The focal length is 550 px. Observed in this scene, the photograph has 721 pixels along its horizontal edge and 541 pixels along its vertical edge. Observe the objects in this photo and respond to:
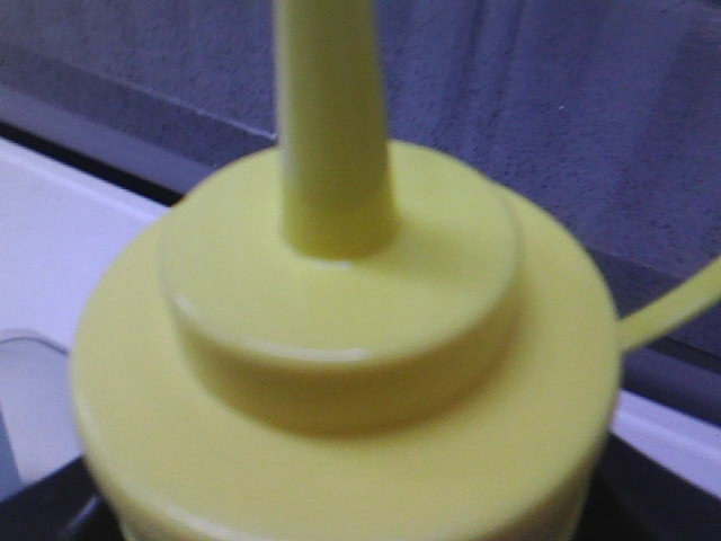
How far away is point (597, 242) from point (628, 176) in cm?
8.5

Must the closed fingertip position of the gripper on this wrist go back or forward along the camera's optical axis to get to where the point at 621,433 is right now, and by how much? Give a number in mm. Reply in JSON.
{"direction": "forward", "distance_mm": 208}

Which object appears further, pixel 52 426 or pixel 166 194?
pixel 166 194

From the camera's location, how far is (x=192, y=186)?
1.410 ft

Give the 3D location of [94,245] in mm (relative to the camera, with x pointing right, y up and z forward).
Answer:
(-188, 9, 398)

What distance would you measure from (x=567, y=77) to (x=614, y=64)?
2.79 inches

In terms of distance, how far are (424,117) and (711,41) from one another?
16.27 inches

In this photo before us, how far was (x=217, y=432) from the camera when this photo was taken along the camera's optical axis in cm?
5.2

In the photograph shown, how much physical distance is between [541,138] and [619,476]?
35.1cm

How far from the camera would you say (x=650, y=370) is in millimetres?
348

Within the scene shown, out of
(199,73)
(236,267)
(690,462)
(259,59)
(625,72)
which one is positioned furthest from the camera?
(625,72)

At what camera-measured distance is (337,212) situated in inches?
2.16

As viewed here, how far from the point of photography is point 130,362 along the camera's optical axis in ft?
0.193

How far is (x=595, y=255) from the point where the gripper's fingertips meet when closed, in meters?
0.223

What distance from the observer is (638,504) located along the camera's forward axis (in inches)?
2.43

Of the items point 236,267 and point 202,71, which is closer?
point 236,267

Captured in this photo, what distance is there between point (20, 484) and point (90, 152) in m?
0.329

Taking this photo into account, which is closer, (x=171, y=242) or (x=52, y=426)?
(x=171, y=242)

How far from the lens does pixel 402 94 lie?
16.31 inches

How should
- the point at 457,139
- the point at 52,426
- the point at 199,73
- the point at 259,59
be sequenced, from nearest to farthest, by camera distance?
1. the point at 52,426
2. the point at 457,139
3. the point at 199,73
4. the point at 259,59

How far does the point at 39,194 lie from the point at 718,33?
0.707 meters

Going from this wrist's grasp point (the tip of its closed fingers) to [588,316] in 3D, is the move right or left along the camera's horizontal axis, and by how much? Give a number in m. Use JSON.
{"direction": "right", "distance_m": 0.023}

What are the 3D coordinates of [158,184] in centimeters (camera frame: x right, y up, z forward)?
(-15.9, 5.8, 44.6)

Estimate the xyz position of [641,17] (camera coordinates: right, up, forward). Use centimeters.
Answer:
(32.1, 27.1, 63.2)

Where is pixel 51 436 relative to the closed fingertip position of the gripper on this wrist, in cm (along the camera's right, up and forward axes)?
(-13.8, -4.7, 13.1)

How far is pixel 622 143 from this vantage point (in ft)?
1.286

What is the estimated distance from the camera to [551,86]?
0.457 metres
